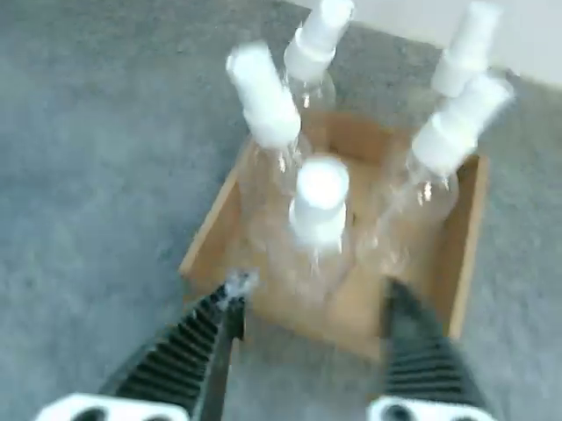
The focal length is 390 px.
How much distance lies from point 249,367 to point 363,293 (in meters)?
0.084

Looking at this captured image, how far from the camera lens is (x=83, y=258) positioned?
0.859 feet

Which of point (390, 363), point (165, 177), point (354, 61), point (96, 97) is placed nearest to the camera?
point (390, 363)

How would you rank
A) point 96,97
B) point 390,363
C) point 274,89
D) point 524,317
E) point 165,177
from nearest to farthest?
point 390,363, point 274,89, point 524,317, point 165,177, point 96,97

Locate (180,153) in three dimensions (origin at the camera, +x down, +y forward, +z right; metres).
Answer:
(-0.045, 0.307, -0.086)

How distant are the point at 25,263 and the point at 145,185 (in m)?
0.091

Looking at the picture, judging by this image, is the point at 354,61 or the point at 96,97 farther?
the point at 354,61

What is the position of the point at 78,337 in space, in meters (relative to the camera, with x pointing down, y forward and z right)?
(0.076, 0.237, -0.127)

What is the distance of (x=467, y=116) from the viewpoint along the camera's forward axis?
0.157 meters

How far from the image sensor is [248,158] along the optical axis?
0.677 ft

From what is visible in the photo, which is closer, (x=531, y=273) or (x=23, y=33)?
(x=531, y=273)

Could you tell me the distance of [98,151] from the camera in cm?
30.5

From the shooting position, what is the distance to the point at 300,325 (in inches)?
8.81

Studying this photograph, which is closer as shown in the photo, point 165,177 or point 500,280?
point 500,280

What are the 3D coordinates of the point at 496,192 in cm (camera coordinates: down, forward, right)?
(-1.4, 30.0, 15.5)

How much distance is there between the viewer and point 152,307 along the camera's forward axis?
24.7 cm

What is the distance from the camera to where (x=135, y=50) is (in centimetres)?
36.3

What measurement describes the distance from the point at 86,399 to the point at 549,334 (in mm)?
270

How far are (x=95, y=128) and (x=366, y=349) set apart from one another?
26.2cm

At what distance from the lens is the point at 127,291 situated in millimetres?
252

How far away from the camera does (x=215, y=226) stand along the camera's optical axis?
236 mm

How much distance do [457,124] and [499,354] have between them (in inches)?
6.19

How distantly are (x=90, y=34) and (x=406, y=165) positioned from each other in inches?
13.13
